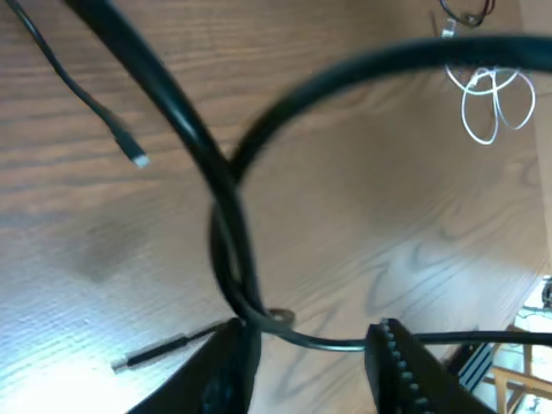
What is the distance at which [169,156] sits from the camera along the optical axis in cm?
29.5

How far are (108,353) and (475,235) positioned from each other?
534 millimetres

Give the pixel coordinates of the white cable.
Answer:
(496, 98)

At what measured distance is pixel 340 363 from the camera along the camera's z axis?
0.41m

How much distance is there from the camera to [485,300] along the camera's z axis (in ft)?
1.98

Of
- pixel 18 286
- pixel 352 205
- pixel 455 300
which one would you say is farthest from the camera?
pixel 455 300

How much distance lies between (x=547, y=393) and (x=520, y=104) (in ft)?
5.35

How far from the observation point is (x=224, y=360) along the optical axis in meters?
0.07

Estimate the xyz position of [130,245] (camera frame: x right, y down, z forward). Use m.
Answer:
(-0.104, 0.028, 0.280)

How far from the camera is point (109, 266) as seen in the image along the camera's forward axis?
27.3cm

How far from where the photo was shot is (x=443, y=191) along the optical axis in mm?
516

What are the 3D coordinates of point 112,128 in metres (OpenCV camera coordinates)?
(-0.113, -0.055, 0.272)

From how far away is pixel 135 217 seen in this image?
0.28 m

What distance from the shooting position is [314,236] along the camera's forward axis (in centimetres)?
37.9

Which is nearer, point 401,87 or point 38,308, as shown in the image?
point 38,308

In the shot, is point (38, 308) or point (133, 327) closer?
point (38, 308)

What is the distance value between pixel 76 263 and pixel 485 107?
0.62m

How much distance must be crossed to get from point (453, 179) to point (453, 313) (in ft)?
0.66
